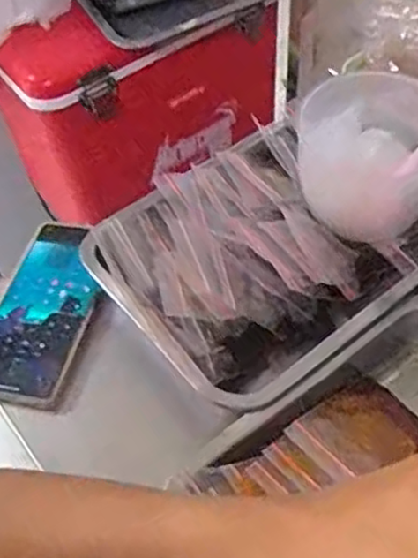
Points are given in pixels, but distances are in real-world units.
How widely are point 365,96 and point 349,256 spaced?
13.0cm

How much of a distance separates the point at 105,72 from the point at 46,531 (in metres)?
0.570

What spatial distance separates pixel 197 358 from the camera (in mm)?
489

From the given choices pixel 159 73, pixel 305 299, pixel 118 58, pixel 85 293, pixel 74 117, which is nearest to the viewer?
pixel 305 299

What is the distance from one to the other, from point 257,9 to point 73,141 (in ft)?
1.115

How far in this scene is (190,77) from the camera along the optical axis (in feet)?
2.795

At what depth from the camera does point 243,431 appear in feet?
1.474

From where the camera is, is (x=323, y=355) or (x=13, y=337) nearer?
(x=323, y=355)

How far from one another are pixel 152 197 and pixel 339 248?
0.529 ft

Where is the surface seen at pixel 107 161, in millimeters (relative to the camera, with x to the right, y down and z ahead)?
(-148, -172, 1010)

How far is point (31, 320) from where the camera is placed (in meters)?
0.547

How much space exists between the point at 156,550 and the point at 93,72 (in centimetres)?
58.7

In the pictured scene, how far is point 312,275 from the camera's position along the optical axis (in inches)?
20.04

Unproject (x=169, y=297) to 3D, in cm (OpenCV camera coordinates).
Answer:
(-2.7, 1.2, 47.6)

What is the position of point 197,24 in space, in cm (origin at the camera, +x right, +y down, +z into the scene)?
(-1.2, -28.1, 75.4)

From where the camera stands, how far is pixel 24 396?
51.4 cm

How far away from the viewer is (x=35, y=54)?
0.758 meters

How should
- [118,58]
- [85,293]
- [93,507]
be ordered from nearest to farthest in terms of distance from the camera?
1. [93,507]
2. [85,293]
3. [118,58]

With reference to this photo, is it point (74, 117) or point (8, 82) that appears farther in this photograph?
point (74, 117)

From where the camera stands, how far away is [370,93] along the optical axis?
0.546 meters

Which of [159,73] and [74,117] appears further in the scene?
[74,117]

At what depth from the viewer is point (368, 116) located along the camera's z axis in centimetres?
55.1

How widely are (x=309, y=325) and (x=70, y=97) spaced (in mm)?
407
